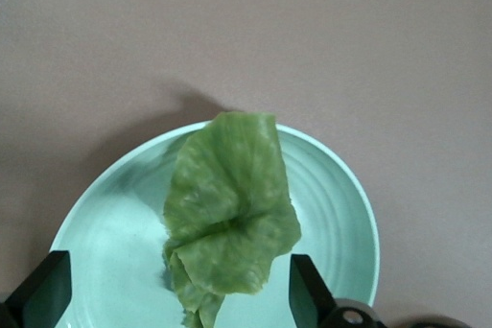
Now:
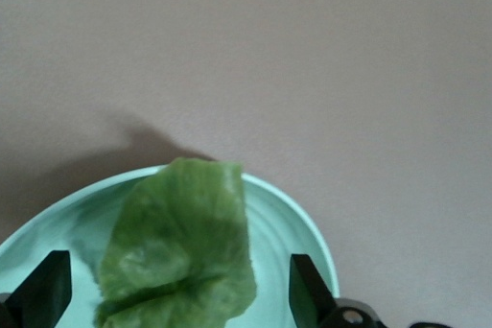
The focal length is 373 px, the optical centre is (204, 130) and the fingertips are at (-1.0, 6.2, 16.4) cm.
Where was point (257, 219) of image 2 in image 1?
[297, 167]
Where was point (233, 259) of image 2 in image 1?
[274, 197]
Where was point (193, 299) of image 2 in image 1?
[242, 233]
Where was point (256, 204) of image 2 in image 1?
[295, 154]
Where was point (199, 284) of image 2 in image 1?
[247, 221]
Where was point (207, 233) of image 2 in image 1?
[249, 175]
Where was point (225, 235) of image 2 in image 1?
[265, 175]
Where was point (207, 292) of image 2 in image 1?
[254, 226]
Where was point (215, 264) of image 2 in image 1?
[258, 202]
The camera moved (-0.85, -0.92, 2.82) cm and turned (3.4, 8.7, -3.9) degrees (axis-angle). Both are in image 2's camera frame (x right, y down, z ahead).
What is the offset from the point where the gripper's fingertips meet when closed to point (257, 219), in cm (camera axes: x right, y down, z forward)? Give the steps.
Match in image 1: (297, 167)
Lens distortion: small
With the camera's turn undone = (297, 167) rotated by (-3.4, -8.7, 3.9) degrees = (236, 193)
Shift in y = 193 - 219 = -26 px
Pixels from centre = 193 - 130 = 63 px
Depth = (focal length * move down - pixels from centre * move ahead) / shift = (373 * (-0.92) - 63 * 2.82) / (-26) = (-343.16 - 177.66) / (-26) = -520.82 / (-26) = 20.0 cm
Right of the camera = (x - centre x) * depth / focal length = (257 - 204) * 20.0 / 373 = 2.8 cm
Down from the camera = (y - centre y) * depth / focal length = (219 - 130) * 20.0 / 373 = 4.8 cm
Offset = (right, down, depth) - fingertips = (2.8, 4.8, 20.0) - (-1.0, 6.2, 16.4) = (3.8, -1.4, 3.6) cm
Between the fingers? no
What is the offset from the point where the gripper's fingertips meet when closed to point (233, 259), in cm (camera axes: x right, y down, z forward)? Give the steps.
Match in image 1: (274, 197)
Lens distortion: small
With the camera's turn undone = (274, 197) rotated by (-3.4, -8.7, 3.9) degrees = (212, 222)
Shift in y = 222 - 259 = -37 px
Pixels from centre = 222 - 130 = 92 px
Depth = (focal length * move down - pixels from centre * move ahead) / shift = (373 * (-0.92) - 92 * 2.82) / (-37) = (-343.16 - 259.44) / (-37) = -602.6 / (-37) = 16.3 cm
Right of the camera = (x - centre x) * depth / focal length = (233 - 204) * 16.3 / 373 = 1.3 cm
Down from the camera = (y - centre y) * depth / focal length = (259 - 130) * 16.3 / 373 = 5.6 cm
Offset = (right, down, depth) - fingertips = (1.3, 5.6, 16.3) - (-1.0, 6.2, 16.4) = (2.3, -0.6, -0.1) cm
Between the fingers? maybe
